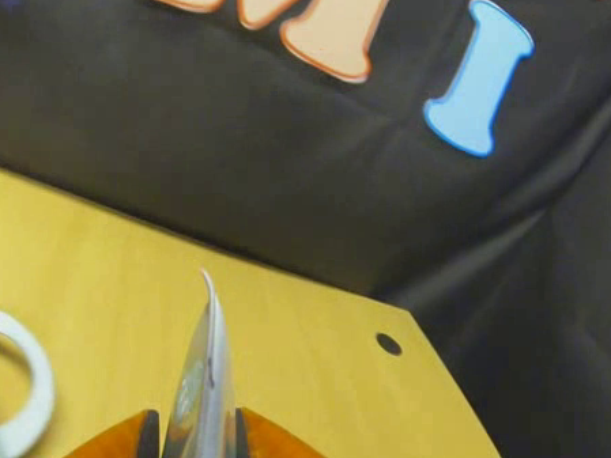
Please determine whether the spot at pixel (383, 265) is closer to the camera than the tube at (203, 417). Reply YES or NO.

NO

What's the range from the camera to the spot at pixel (52, 233)? Tell me briefly.

I'd estimate 486 mm.

Is the spot at pixel (300, 215) less than 500 mm away from where the picture was taken? Reply YES or NO.

NO

Depth reading at the spot at pixel (515, 120)? Tell me briefly.

I'd estimate 702 mm.

Tell me the distance between the camera and the spot at pixel (404, 144). Tell me briefly.

Somewhere near 665 mm.

Could you work out the distance between the spot at pixel (404, 144) and the tube at (203, 417)? Tell me briefly.

Approximately 626 mm.

does the camera sit more than 200 mm from the spot at pixel (132, 360)
Reply YES or NO.

YES

